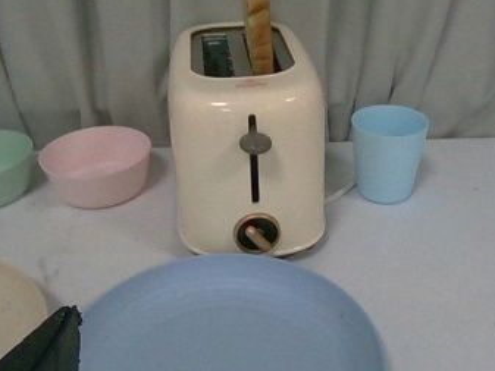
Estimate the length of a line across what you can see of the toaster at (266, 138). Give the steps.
Physical size ≈ 12.5 cm
Edge pixels: (171, 138), (323, 138)
Size in the image = 323 − 171 = 152 px
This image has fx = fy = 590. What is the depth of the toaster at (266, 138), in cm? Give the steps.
Distance = focal length × physical size ÷ size in the image = 590 × 12.5 ÷ 152 = 48.5 cm
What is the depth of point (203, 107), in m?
0.45
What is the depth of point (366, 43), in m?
0.65
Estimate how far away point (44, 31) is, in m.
0.64
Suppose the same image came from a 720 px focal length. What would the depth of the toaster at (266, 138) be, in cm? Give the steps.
Distance = focal length × physical size ÷ size in the image = 720 × 12.5 ÷ 152 = 59.2 cm
